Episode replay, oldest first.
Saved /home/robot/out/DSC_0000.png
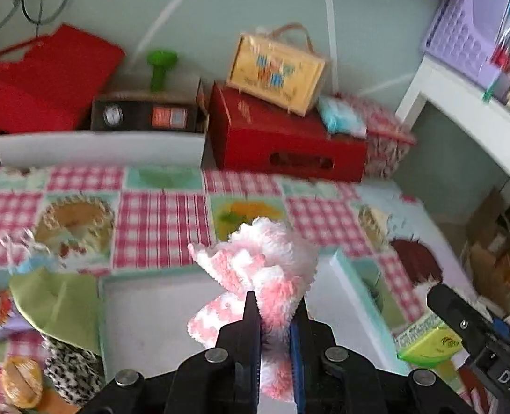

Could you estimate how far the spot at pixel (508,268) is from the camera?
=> 1137 millimetres or so.
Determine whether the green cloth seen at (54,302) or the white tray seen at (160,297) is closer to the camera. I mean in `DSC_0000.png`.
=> Closer: the green cloth
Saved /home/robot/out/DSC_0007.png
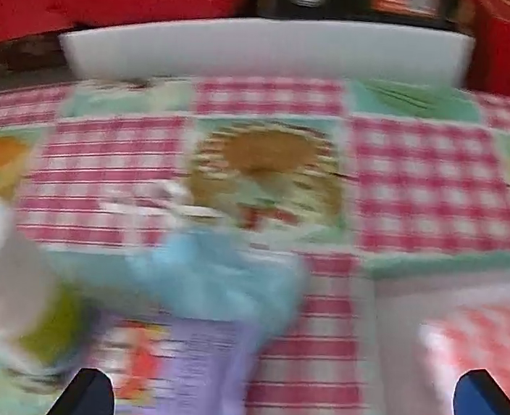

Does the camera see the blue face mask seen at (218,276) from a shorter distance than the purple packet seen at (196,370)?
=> No.
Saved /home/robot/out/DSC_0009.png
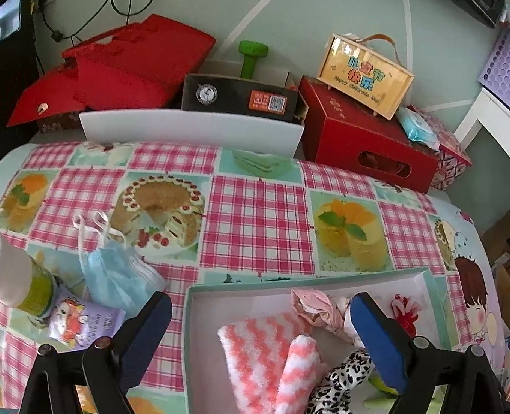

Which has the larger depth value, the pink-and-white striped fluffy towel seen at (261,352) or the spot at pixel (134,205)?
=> The spot at pixel (134,205), by depth.
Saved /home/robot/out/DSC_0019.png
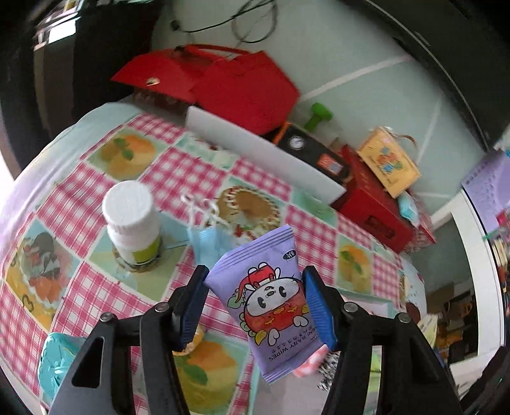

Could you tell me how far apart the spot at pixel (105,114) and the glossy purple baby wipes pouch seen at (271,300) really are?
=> approx 478 millimetres
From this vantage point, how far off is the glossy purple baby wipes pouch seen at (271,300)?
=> It's roughly 102 millimetres from the lens.
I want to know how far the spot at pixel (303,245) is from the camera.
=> 332 millimetres from the camera.
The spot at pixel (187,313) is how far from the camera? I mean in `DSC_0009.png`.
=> Around 166 millimetres.
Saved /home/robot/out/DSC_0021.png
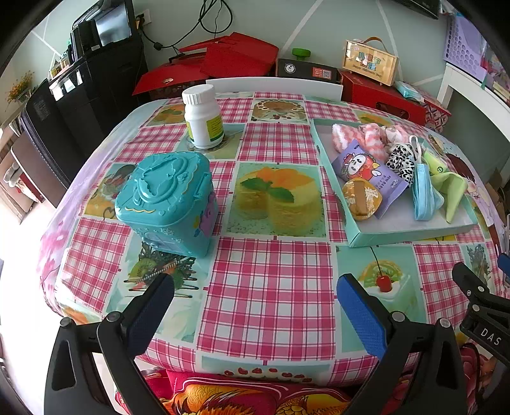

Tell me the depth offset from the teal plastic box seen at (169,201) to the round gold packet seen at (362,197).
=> 67 millimetres.
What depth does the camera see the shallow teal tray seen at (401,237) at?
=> The shallow teal tray seen at (401,237) sits about 183 millimetres away.
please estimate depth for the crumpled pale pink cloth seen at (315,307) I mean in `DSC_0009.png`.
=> Approximately 171 millimetres.
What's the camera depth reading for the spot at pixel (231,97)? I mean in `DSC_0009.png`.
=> Roughly 325 millimetres from the viewpoint.
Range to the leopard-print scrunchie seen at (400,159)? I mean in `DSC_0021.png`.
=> 204 millimetres from the camera.
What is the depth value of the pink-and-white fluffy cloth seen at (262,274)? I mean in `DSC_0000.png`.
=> Close to 108 millimetres.
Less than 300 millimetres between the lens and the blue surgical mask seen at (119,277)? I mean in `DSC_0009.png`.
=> Yes.
